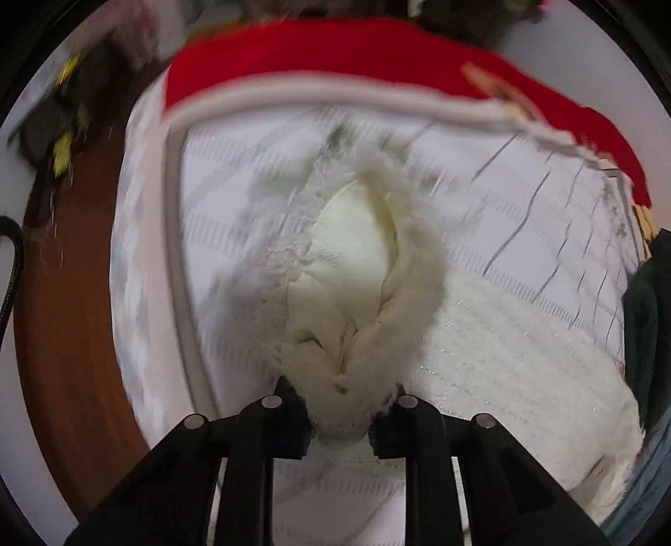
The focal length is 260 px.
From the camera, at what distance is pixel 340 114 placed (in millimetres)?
144

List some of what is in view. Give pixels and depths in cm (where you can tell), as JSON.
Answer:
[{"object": "red blanket", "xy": [335, 54]}, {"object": "coat", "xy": [356, 294]}, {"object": "white quilted bedcover", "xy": [524, 219], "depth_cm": 15.8}]

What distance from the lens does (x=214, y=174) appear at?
0.131m

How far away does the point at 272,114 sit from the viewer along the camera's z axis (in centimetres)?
13.8

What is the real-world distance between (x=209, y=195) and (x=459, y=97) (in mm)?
232

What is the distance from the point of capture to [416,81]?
167mm

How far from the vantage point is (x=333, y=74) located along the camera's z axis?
153 mm

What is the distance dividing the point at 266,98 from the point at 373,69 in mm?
100

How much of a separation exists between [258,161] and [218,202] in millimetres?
33

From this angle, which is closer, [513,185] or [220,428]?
[220,428]

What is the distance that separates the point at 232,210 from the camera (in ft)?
0.425

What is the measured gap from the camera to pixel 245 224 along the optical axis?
0.129m

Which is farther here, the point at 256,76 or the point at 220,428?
the point at 256,76

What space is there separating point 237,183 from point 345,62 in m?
0.145

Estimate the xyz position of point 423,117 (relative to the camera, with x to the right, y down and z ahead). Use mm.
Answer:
(68, -123, 154)

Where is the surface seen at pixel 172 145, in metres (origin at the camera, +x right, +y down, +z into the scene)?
(-0.109, -0.094, 0.131)

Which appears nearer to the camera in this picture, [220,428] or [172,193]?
[220,428]

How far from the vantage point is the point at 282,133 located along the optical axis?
13.8 cm
